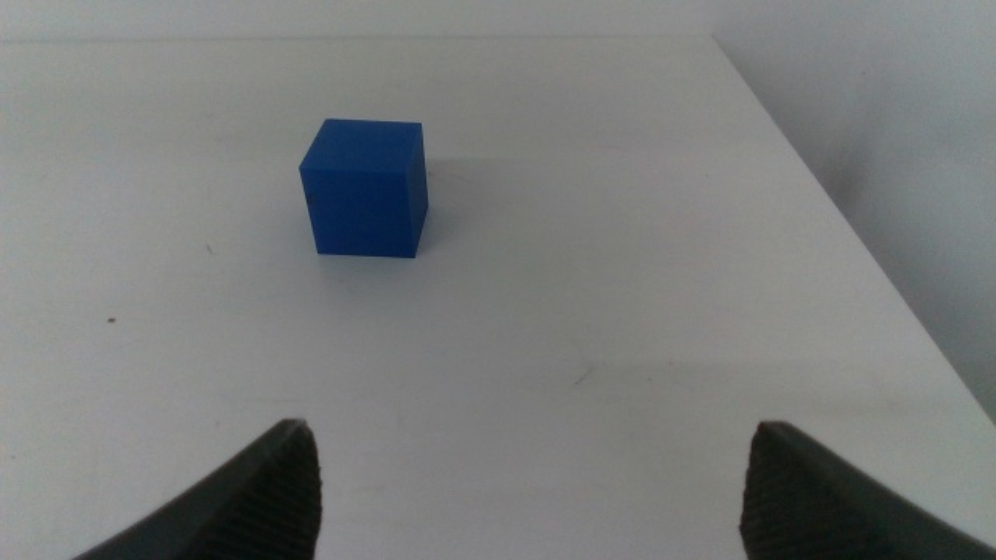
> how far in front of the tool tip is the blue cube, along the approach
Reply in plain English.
The blue cube is 23.2 centimeters ahead.
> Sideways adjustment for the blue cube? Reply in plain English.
For the blue cube: 7.1 centimeters to the left.
